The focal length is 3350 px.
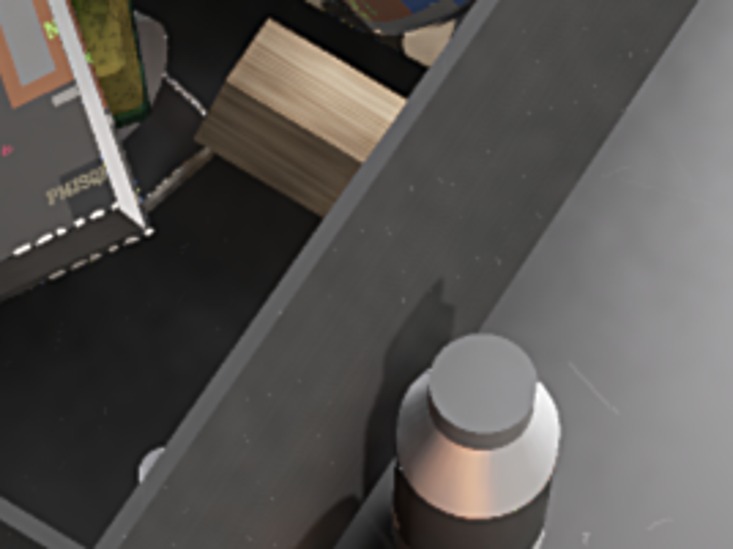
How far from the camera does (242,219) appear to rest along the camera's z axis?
1.07m

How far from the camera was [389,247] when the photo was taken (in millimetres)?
887

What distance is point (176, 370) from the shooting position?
1.05 meters

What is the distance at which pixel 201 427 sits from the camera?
2.637 feet

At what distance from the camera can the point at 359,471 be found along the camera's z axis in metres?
1.00

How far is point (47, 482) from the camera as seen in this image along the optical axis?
1.03m

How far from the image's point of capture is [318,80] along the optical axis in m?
1.05
